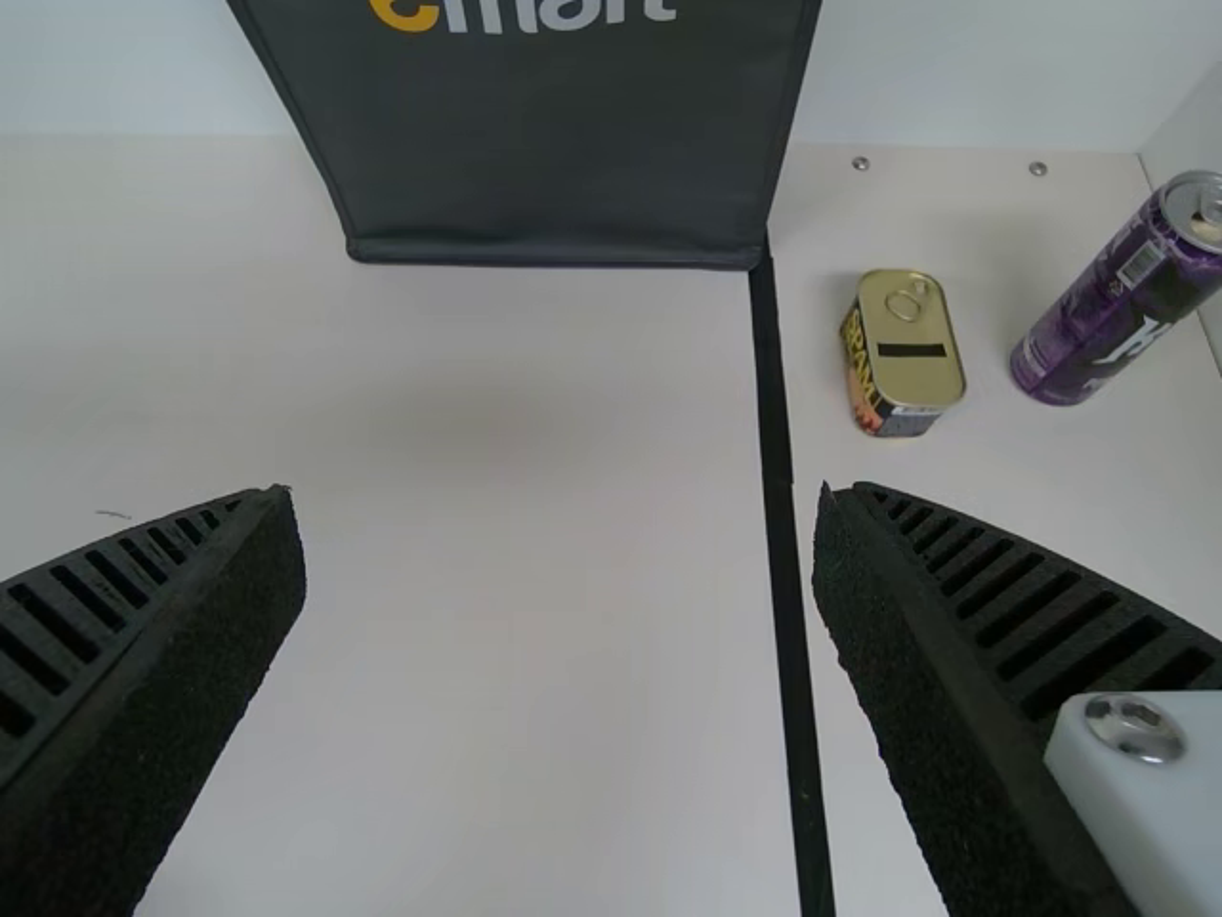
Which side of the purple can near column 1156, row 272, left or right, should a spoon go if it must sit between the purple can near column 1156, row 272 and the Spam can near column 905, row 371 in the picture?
Left

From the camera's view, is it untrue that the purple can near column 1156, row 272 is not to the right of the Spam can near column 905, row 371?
Yes

